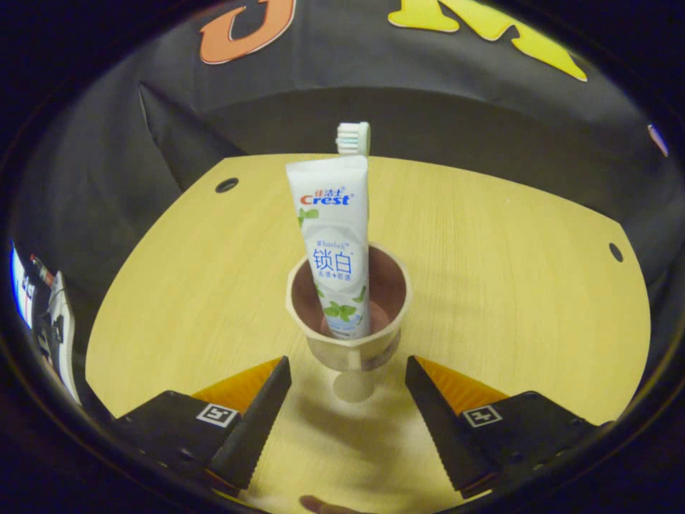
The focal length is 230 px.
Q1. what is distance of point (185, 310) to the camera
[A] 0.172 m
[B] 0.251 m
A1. B

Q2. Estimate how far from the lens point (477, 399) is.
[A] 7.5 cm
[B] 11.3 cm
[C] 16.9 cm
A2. A

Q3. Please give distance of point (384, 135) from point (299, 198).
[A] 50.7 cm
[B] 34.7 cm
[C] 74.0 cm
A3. B

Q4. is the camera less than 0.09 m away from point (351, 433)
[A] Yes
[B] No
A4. B

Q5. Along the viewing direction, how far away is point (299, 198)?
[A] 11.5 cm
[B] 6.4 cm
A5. A

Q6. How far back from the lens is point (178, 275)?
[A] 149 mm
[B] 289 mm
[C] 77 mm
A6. B

